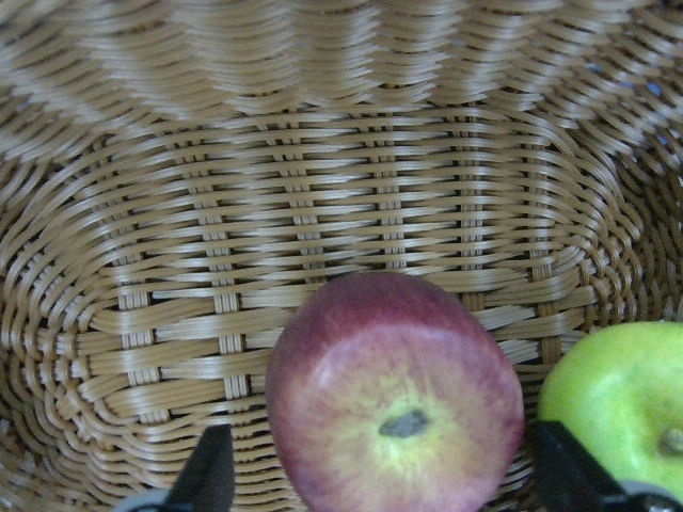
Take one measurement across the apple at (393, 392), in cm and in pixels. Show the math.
Real size ≈ 7.2 cm
Endpoints: (266, 392), (521, 392)
Size in the image = 521 - 266 = 255 px
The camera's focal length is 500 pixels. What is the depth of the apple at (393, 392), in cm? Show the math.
Distance = focal length · real size / size in the image = 500 · 7.2 / 255 = 14.1 cm
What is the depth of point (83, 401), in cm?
18.6
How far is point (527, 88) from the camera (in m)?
0.180
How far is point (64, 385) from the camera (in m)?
0.184
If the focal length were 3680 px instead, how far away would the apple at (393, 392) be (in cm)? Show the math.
Distance = focal length · real size / size in the image = 3680 · 7.2 / 255 = 103.9 cm
